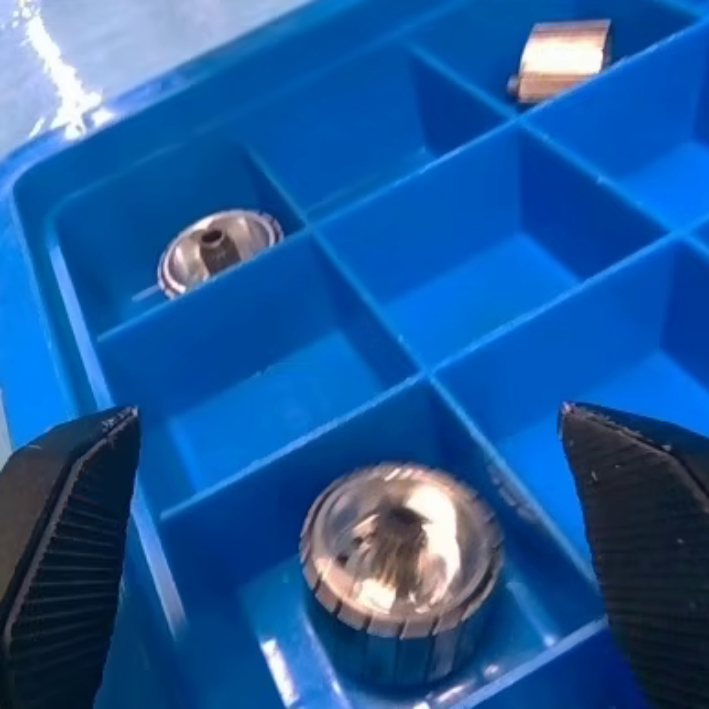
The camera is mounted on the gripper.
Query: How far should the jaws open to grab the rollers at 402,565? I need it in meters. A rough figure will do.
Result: I'd say 0.03 m.
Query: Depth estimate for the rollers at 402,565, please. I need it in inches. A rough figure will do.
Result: The rollers at 402,565 sits about 5 in away.
